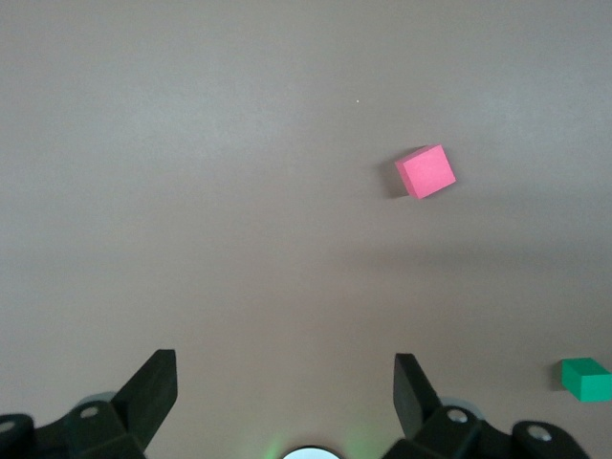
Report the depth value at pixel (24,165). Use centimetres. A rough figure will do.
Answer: Roughly 62 centimeters.
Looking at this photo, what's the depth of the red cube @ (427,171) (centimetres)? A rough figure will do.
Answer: Roughly 53 centimeters.
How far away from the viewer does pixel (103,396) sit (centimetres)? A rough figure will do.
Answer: Roughly 67 centimeters.
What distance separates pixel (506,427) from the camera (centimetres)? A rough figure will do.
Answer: Roughly 69 centimeters.
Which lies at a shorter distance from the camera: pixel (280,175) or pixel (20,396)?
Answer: Pixel (280,175).
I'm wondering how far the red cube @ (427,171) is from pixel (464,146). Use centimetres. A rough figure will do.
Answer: Roughly 10 centimeters.
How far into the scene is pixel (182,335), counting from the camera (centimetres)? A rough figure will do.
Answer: Roughly 67 centimeters.
